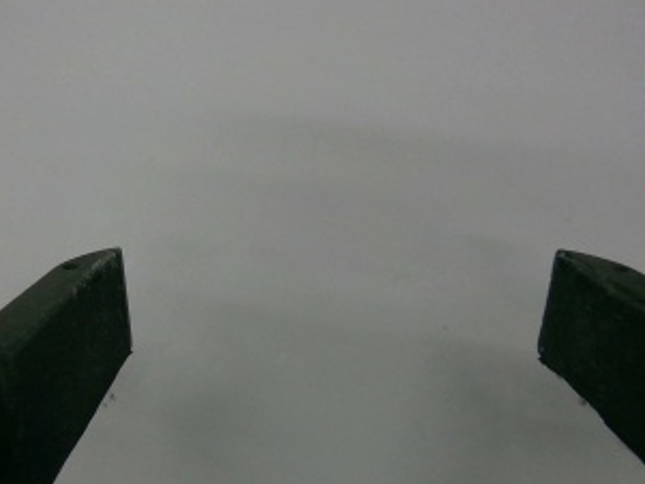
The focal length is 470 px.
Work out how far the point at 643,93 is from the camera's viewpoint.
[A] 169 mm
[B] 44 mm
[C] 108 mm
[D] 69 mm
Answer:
[A] 169 mm
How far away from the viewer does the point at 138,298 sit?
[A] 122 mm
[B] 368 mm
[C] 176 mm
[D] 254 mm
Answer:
[A] 122 mm
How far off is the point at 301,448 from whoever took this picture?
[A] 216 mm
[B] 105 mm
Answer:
[B] 105 mm
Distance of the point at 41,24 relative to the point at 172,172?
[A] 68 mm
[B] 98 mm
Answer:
[B] 98 mm
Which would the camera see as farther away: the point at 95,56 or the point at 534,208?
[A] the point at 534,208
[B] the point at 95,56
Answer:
[B] the point at 95,56
